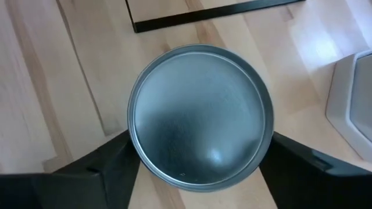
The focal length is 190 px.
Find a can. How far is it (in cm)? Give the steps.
Pixel: (200, 116)
Opposite edges: (182, 46), (218, 189)
Apparent size = sqrt((218 - 182)^2 + (189 - 46)^2) = 147 px
True size ≈ 6.7 cm
Distance = focal length * true size / apparent size = 190 * 6.7 / 147 = 8.7 cm
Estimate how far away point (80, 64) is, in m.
0.179
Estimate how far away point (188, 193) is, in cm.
17.3
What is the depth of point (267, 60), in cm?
20.1
